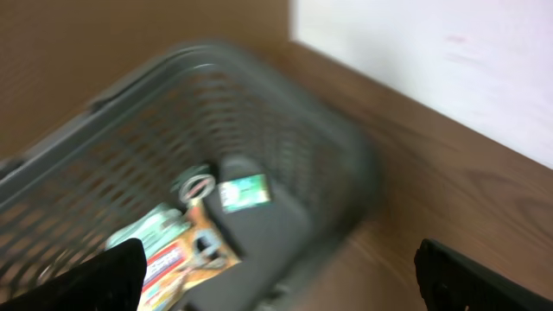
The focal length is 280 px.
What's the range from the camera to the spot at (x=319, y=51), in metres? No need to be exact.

0.71 m from the camera.

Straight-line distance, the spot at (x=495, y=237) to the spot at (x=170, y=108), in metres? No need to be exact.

About 0.57 m apart.

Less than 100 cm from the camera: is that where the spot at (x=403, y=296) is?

Yes

